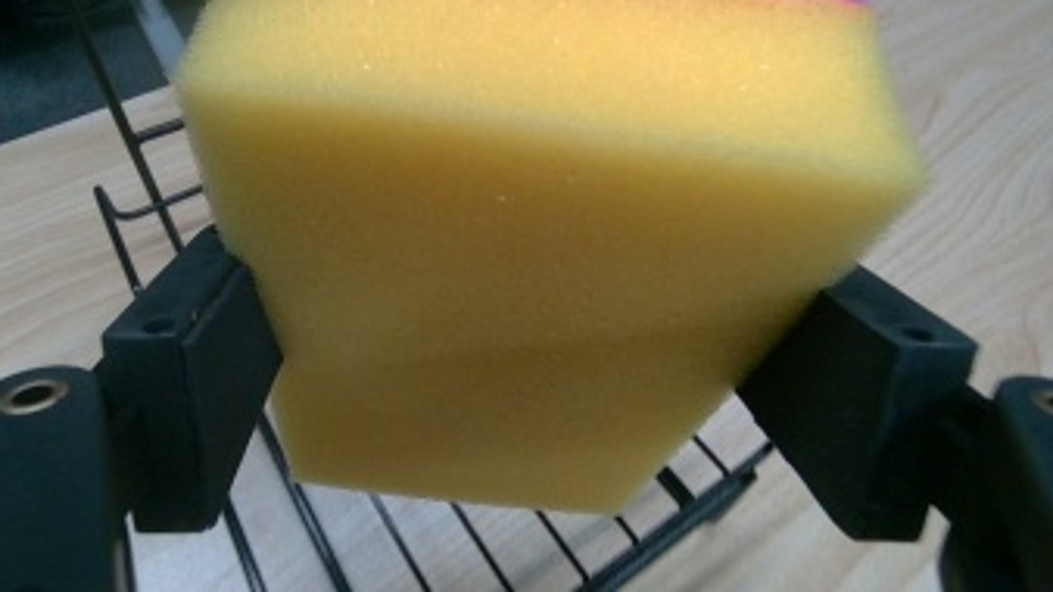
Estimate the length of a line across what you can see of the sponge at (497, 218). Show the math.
Real span: about 5.8 cm
Edges: (203, 178), (848, 266)
Span in the image = sqrt((848 - 203)^2 + (266 - 178)^2) = 651 px
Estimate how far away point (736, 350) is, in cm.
7.5
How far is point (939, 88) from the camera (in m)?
0.361
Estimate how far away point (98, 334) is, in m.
0.260
